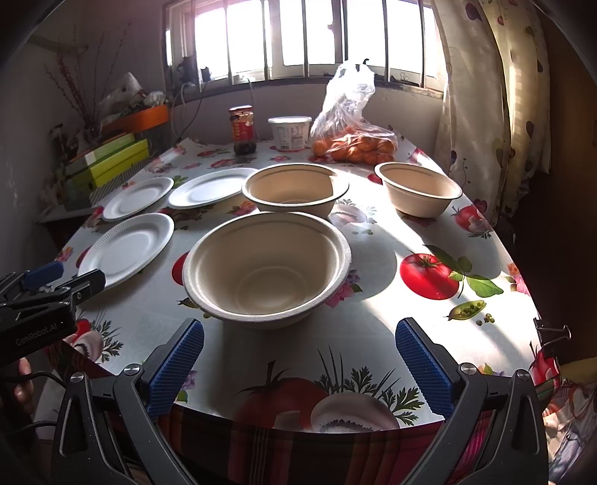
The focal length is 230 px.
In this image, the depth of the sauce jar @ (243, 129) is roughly 0.536 m.
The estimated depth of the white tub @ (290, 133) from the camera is 0.539 m.
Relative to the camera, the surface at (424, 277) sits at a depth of 0.208 m.
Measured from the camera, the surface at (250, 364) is 0.152 m away.
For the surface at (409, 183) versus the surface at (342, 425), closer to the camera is the surface at (342, 425).
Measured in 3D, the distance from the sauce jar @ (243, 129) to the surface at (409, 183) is 0.444 m.
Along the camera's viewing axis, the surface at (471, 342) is 0.143 m out.
